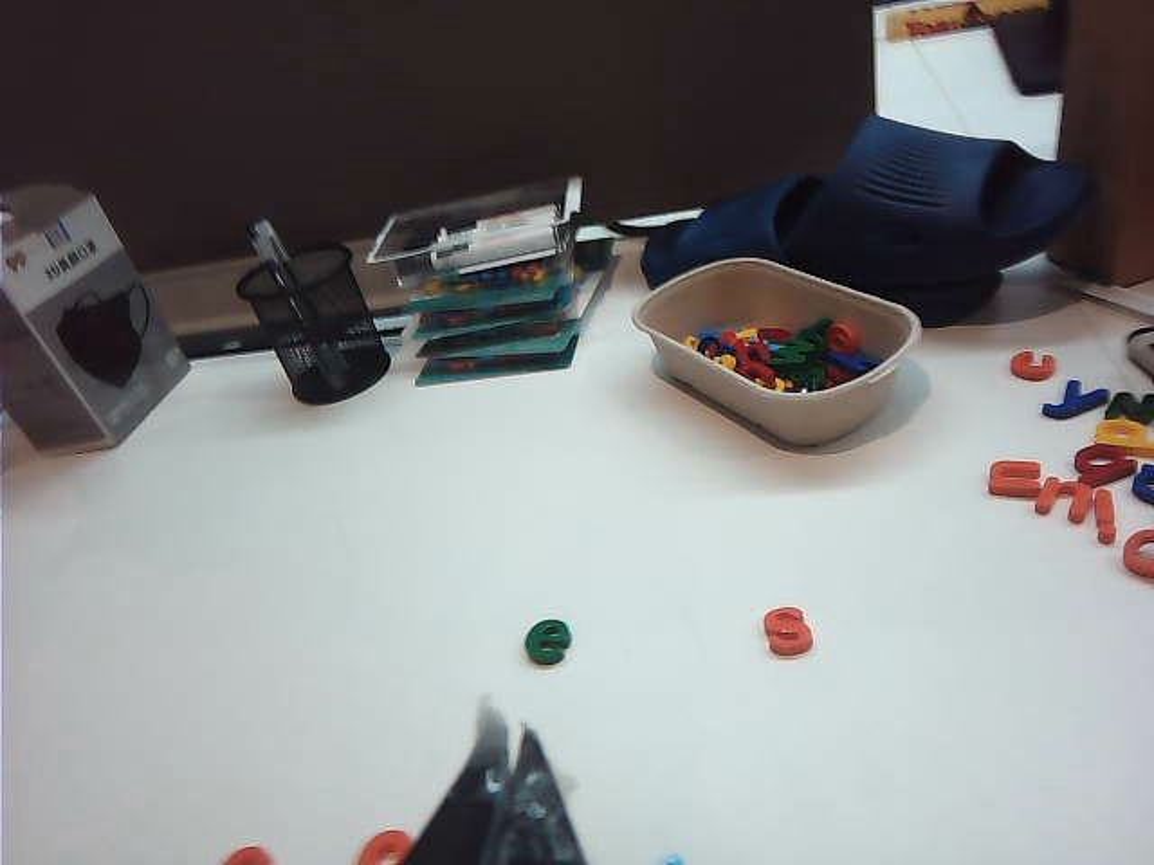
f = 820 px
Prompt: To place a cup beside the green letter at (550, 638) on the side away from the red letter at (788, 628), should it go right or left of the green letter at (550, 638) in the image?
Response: left

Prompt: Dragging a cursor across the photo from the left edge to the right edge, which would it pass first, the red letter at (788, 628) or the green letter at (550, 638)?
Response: the green letter

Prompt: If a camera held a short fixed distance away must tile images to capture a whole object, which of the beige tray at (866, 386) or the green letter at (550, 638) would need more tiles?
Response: the beige tray

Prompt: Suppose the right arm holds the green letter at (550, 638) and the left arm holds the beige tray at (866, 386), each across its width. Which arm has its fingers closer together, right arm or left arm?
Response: right arm

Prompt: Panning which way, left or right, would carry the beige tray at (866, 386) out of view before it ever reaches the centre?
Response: left

